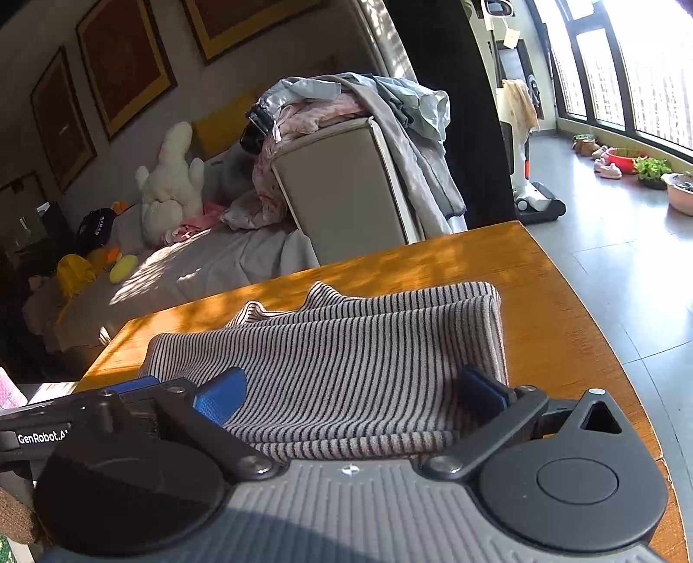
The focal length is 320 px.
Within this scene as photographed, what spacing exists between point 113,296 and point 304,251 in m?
0.932

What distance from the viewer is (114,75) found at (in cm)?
123.8

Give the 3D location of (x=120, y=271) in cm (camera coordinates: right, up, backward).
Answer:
(-106.0, 10.4, -121.8)

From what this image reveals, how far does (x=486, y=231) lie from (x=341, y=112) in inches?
20.19

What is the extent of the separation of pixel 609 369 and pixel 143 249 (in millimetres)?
1911

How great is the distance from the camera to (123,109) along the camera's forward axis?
1371 millimetres

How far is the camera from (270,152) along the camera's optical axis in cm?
70.0

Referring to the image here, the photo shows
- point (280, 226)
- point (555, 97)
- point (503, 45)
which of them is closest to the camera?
point (280, 226)

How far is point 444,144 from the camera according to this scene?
977 millimetres

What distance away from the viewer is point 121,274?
120.6 centimetres

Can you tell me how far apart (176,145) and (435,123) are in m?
1.190

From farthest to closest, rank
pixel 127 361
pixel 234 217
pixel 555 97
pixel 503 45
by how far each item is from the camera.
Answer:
pixel 555 97 → pixel 503 45 → pixel 234 217 → pixel 127 361

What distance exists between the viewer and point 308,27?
1.072 m

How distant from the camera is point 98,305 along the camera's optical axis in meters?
1.093

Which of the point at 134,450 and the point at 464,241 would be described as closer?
the point at 134,450

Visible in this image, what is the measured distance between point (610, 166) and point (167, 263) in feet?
8.051

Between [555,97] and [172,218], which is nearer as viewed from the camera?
[172,218]

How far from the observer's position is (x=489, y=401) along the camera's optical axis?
0.324 feet

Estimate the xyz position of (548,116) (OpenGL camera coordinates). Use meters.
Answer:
(2.179, 1.945, -2.655)

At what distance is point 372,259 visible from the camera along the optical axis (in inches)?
12.95

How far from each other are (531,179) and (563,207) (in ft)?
2.204

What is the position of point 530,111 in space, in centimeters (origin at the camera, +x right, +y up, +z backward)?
(79.4, 80.7, -109.6)

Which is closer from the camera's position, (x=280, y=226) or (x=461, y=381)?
(x=461, y=381)
